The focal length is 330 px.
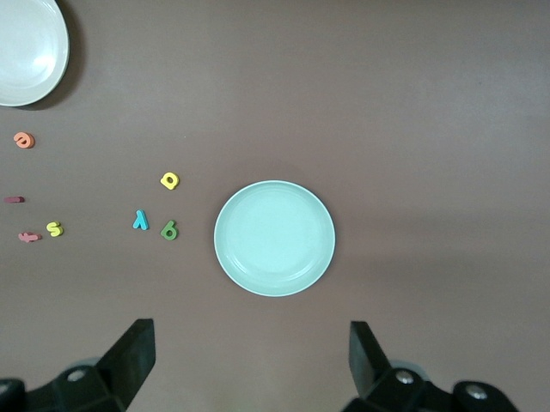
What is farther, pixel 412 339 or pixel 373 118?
pixel 412 339

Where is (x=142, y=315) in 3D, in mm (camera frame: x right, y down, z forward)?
(-248, 199, 608)

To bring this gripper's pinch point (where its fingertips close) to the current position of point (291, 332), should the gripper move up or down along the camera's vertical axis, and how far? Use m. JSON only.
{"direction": "down", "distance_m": 0.169}

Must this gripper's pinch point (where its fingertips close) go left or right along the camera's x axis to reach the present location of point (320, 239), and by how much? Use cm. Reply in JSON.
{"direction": "right", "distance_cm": 8.4}

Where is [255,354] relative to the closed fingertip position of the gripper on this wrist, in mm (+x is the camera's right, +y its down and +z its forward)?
(-29, 213, 452)

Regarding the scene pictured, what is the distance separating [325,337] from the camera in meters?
0.605

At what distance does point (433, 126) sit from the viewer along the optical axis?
52.6cm

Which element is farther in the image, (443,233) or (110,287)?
(110,287)

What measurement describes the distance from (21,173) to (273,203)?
1.415ft

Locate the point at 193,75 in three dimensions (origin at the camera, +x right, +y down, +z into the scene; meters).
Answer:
(-0.131, -0.208, 0.520)

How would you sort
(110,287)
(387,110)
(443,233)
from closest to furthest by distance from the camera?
(387,110) < (443,233) < (110,287)

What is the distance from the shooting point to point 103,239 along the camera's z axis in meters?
0.580

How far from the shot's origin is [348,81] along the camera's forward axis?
516 mm

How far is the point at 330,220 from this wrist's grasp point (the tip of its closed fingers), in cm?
38.5

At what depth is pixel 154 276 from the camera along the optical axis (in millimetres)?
591

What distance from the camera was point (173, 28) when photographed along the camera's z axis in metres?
0.508

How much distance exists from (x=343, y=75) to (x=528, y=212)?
38.3cm

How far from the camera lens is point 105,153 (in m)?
0.549

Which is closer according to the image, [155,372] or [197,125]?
[197,125]

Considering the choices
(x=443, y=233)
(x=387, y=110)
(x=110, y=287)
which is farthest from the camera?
(x=110, y=287)

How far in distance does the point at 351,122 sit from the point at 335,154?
0.055 metres

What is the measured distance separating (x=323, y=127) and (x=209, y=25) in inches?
9.25

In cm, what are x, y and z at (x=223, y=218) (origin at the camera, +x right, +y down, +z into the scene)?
(-8.7, 1.8, 54.6)

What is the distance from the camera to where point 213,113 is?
1.744 feet

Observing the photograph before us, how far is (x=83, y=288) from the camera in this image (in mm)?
600

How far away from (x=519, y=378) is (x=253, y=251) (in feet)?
1.787

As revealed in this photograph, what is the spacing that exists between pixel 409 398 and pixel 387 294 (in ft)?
1.721
